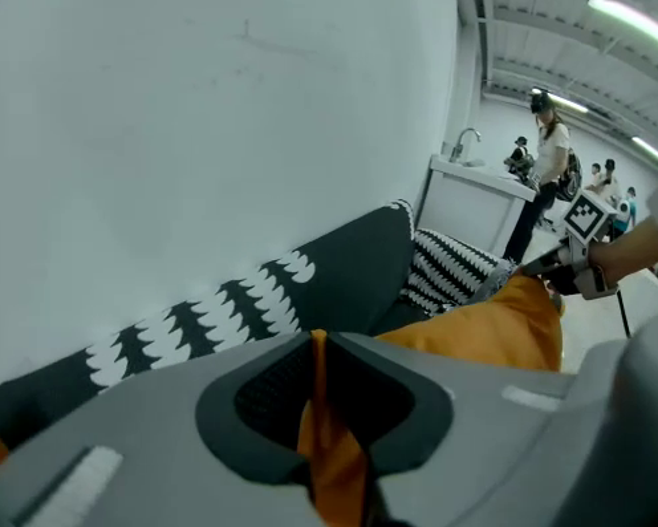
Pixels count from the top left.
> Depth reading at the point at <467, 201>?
The point at <467, 201> lies at roughly 84.5 cm from the camera.
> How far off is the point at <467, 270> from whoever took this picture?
In camera coordinates, the point at <467, 270> has a depth of 57.0 cm.
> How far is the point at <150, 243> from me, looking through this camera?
The z-distance from the camera to the point at <150, 243> is 18.3 cm.
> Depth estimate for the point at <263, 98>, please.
The picture puts the point at <263, 98> at a depth of 20.9 cm.
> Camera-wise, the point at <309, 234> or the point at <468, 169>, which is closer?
Between the point at <309, 234> and the point at <468, 169>, the one closer to the camera is the point at <309, 234>.
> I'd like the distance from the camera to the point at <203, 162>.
The point at <203, 162> is at a depth of 19.5 cm.
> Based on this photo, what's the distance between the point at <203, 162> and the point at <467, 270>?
Going straight from the point at <203, 162> to the point at <467, 270> covers 71.5 cm.
